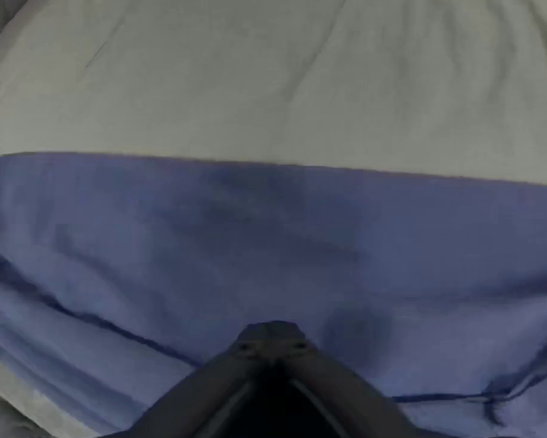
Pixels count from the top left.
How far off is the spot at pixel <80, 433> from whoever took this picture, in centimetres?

Close to 16.8 centimetres.

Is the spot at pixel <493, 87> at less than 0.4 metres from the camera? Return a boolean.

True

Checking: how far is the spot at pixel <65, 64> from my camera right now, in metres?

The depth is 0.332 metres.

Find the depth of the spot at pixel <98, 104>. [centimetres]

Its depth is about 27.3 centimetres.

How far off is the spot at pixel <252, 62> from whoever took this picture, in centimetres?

Around 23.8 centimetres.

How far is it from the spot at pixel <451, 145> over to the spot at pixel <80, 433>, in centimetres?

~28.4 centimetres

